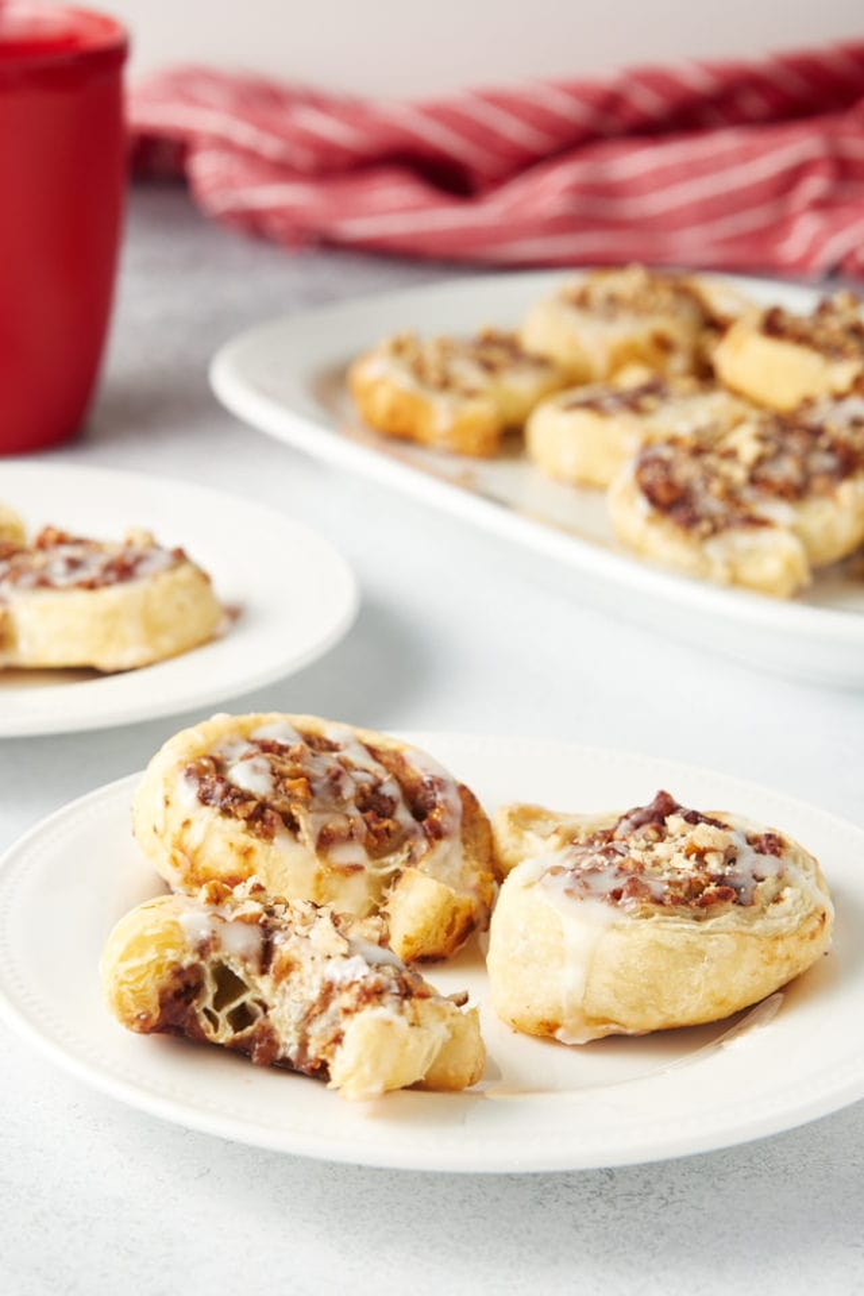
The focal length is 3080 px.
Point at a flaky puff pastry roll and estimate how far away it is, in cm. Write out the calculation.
Location: (288, 992)
Endpoints: (110, 936), (482, 1052)
Size in pixels = √((482 − 110)² + (1052 − 936)²) = 390 px
Actual size ≈ 7.2 cm
Distance = focal length × actual size ÷ size in pixels = 3080 × 7.2 ÷ 390 = 56.9 cm
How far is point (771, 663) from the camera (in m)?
0.789
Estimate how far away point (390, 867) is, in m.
0.626
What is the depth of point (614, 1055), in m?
0.590
